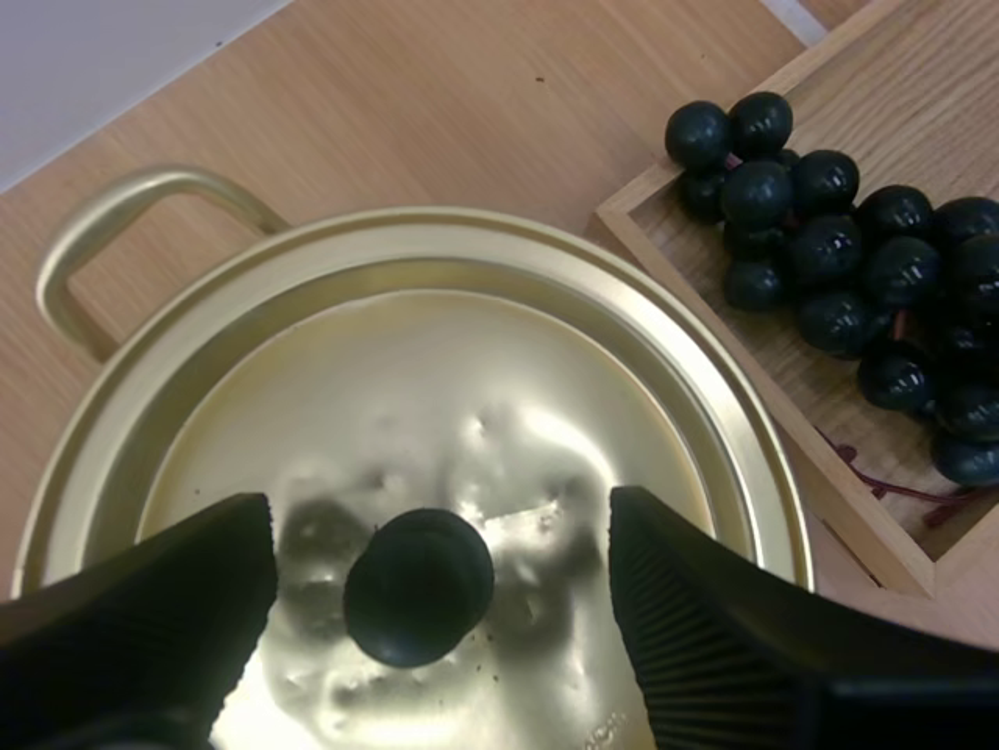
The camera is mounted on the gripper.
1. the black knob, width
1.3 in
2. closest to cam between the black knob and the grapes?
The black knob
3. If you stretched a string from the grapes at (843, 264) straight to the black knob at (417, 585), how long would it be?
5.9 in
